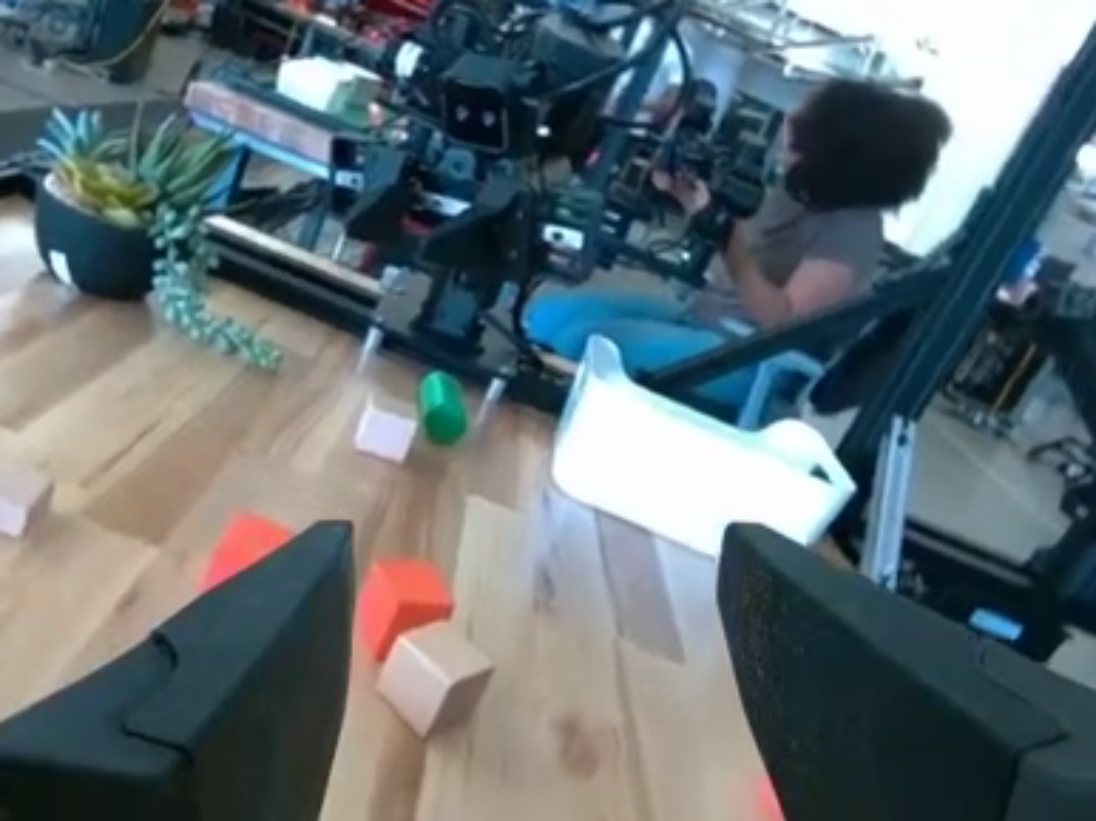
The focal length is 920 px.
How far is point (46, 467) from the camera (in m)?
0.424
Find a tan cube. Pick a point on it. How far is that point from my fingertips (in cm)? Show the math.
Where the fingertips would meet: at (557, 570), depth ≈ 11.0 cm
Tan cube: at (438, 669), depth ≈ 35.7 cm
Forward = object depth - fingertip depth = 35.7 - 11.0 = 24.7 cm
Right of the fingertips ≈ -2.3 cm
Down from the fingertips ≈ 8.2 cm
Total distance = sqrt(forward^2 + right^2 + down^2) = sqrt(24.7^2 + (-2.3)^2 + 8.2^2) = 26.1 cm
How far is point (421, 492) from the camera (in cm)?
55.0
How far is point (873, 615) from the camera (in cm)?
8.1
